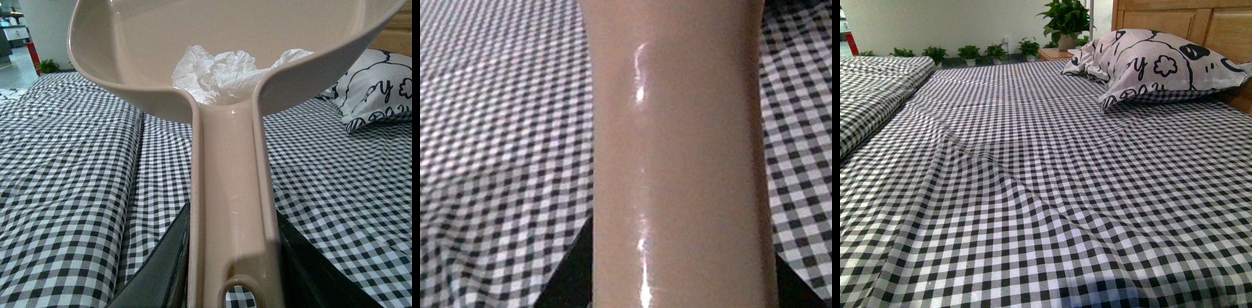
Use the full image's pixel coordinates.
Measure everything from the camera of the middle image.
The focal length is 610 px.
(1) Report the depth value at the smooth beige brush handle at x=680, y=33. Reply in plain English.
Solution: Seen from the camera, the smooth beige brush handle at x=680, y=33 lies at a depth of 8.2 centimetres.
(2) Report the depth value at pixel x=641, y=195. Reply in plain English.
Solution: Seen from the camera, pixel x=641, y=195 lies at a depth of 7.6 centimetres.
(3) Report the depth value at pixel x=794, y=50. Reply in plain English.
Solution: Seen from the camera, pixel x=794, y=50 lies at a depth of 70.9 centimetres.
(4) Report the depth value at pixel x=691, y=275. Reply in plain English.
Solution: Seen from the camera, pixel x=691, y=275 lies at a depth of 7.2 centimetres.
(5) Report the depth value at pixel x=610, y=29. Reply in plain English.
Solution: Seen from the camera, pixel x=610, y=29 lies at a depth of 8.6 centimetres.
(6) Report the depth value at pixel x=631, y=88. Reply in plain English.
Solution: Seen from the camera, pixel x=631, y=88 lies at a depth of 8.1 centimetres.
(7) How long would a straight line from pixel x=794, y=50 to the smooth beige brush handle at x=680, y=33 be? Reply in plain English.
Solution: Taking depth into account, pixel x=794, y=50 and the smooth beige brush handle at x=680, y=33 are 66.5 centimetres apart.
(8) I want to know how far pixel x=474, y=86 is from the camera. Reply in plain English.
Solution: Measured from the camera, pixel x=474, y=86 is 92.7 centimetres away.
